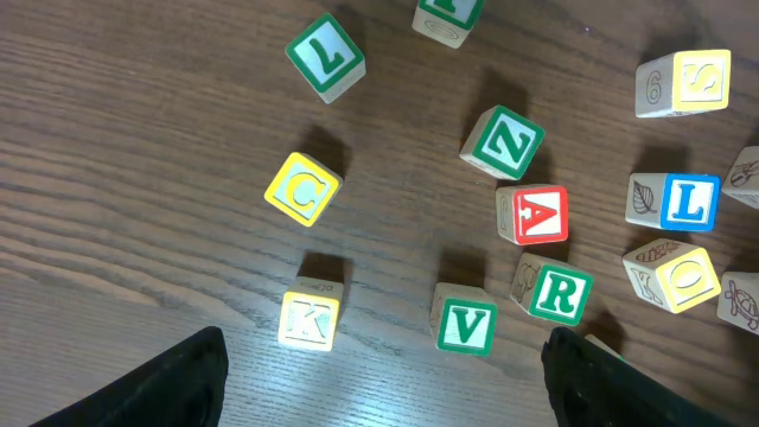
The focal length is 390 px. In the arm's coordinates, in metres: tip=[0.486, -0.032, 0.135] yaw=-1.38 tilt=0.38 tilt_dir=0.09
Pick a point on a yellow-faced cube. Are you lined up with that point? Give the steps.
Yellow-faced cube: at (304, 187)
Spot straight below the gripper: (370, 251)
Error right in the image ≈ -0.035 m
Error up in the image ≈ 0.039 m
Image right, in the arm's axes = (cos(yaw), sin(yaw)) = (cos(-1.38), sin(-1.38)) = (0.190, -0.982)
Image up, in the arm's axes = (-sin(yaw), cos(yaw)) = (0.982, 0.190)
Move = error right × image right + error up × image up = -0.035 × (0.190, -0.982) + 0.039 × (0.982, 0.190) = (0.032, 0.042) m
Target = tip + move = (0.486, -0.032) + (0.032, 0.042) = (0.518, 0.010) m
Distance to move = √(0.032² + 0.042²) = 0.053 m
Lined up (within 0.02 m)? 0.053 ≥ 0.02, so no
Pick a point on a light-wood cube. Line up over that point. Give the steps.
Light-wood cube: at (668, 266)
Spot straight below the gripper: (370, 251)
Error right in the image ≈ 0.163 m
Error up in the image ≈ -0.001 m
Image right, in the arm's axes = (cos(yaw), sin(yaw)) = (cos(-1.38), sin(-1.38)) = (0.190, -0.982)
Image up, in the arm's axes = (-sin(yaw), cos(yaw)) = (0.982, 0.190)
Move = error right × image right + error up × image up = 0.163 × (0.190, -0.982) + (-0.001) × (0.982, 0.190) = (0.030, -0.160) m
Target = tip + move = (0.486, -0.032) + (0.030, -0.160) = (0.516, -0.192) m
Distance to move = √(0.030² + (-0.160)²) = 0.163 m
Already lined up (within 0.02 m)? 0.163 ≥ 0.02, so no
